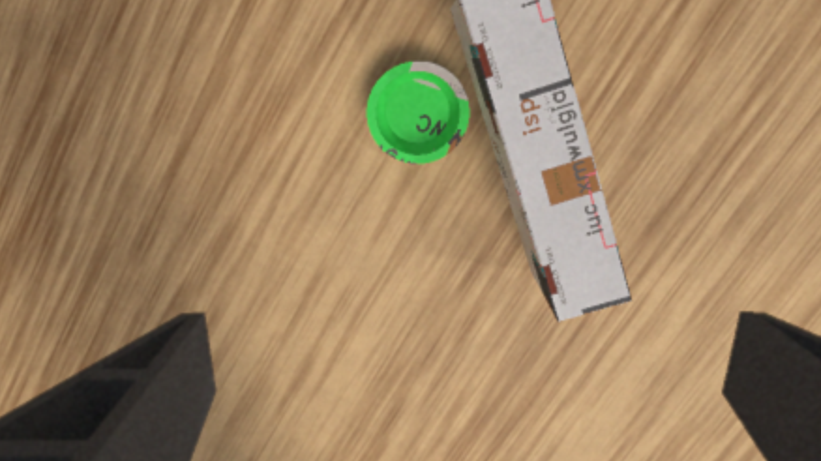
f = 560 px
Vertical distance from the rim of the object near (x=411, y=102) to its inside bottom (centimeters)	1
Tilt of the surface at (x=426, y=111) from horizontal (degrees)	0
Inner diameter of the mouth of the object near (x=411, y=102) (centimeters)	4
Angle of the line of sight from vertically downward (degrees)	18
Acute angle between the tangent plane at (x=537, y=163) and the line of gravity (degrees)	90
